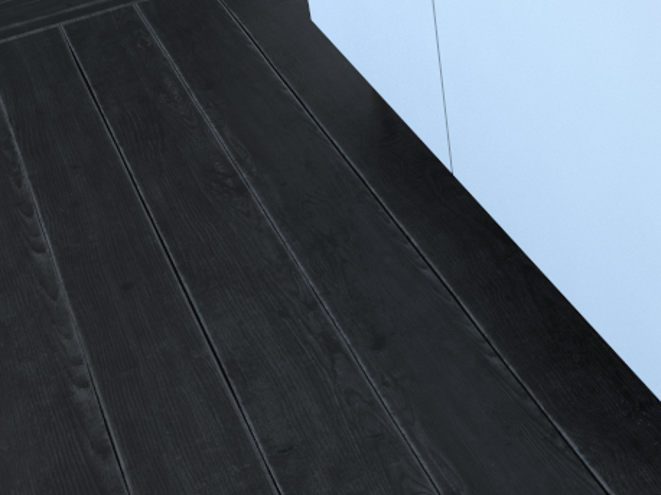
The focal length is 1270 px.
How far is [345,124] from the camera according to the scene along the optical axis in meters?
2.27

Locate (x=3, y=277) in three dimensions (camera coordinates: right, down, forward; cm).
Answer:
(-52, 5, 204)

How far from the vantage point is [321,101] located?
7.70ft

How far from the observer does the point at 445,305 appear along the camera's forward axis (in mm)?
1843

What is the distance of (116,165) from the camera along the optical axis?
2266mm

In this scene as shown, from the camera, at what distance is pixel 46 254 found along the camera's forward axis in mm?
2078

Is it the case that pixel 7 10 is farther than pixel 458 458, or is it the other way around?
pixel 7 10

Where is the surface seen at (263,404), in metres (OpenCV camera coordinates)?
(-0.09, 0.21, 1.73)

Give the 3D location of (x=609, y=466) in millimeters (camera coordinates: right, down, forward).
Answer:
(331, 257, 1571)

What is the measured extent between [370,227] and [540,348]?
38 centimetres

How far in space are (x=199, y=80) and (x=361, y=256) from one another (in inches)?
27.1

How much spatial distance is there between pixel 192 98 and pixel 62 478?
3.10 ft

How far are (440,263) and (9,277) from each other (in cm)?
69

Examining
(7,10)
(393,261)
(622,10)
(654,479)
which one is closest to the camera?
(622,10)

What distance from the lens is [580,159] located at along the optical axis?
1.45 meters

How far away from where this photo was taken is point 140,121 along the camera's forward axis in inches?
93.6

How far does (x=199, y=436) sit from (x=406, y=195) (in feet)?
1.87

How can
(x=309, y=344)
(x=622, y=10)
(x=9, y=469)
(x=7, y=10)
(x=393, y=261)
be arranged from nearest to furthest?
1. (x=622, y=10)
2. (x=9, y=469)
3. (x=309, y=344)
4. (x=393, y=261)
5. (x=7, y=10)

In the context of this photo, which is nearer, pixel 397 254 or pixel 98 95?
pixel 397 254

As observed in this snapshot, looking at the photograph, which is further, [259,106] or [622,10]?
[259,106]

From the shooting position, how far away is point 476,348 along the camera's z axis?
1762 mm

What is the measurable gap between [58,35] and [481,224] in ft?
3.91

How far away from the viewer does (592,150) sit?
141 cm
